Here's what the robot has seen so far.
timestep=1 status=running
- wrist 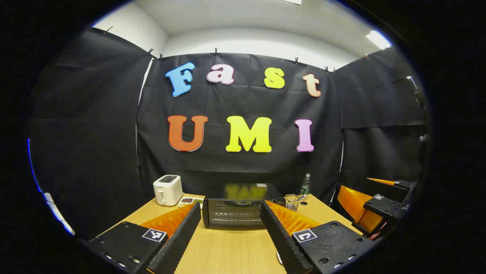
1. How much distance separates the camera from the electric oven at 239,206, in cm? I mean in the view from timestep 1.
about 41.3cm
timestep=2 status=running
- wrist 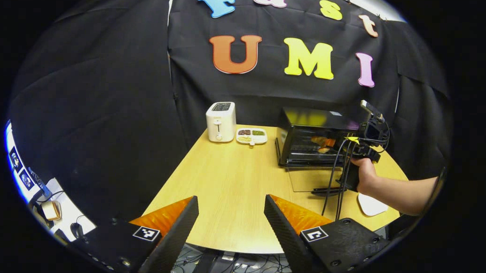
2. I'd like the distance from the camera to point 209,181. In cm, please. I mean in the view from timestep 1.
about 84.5cm
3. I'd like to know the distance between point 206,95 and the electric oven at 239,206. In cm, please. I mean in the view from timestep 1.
about 83.8cm
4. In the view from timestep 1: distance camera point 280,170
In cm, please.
about 89.8cm
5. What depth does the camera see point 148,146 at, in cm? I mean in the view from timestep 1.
about 77.9cm
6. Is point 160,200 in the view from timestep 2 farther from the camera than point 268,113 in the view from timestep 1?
nope
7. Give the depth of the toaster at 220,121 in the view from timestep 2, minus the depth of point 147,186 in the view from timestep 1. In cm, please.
-15.8cm
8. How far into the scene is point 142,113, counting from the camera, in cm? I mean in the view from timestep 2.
about 62.4cm
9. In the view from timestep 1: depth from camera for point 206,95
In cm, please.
about 91.7cm
